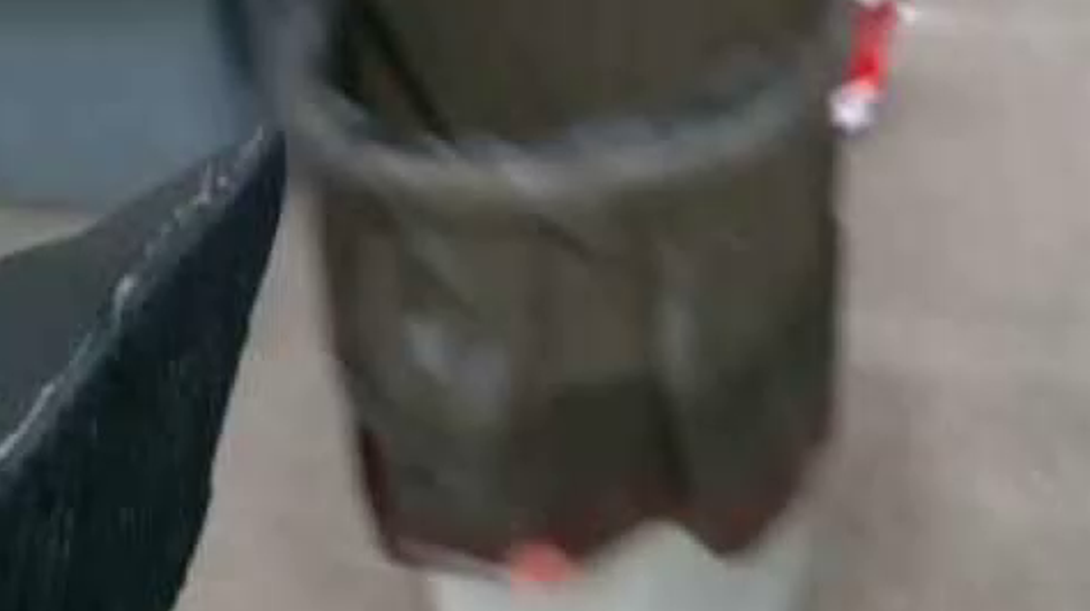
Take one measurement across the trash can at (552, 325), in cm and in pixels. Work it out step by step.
True size ≈ 20.6 cm
Edge pixels: (330, 317), (838, 336)
Size in pixels = √((838 - 330)² + (336 - 317)²) = 508 px
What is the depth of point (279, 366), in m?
0.764
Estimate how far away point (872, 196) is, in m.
0.849
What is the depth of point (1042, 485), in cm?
61.6
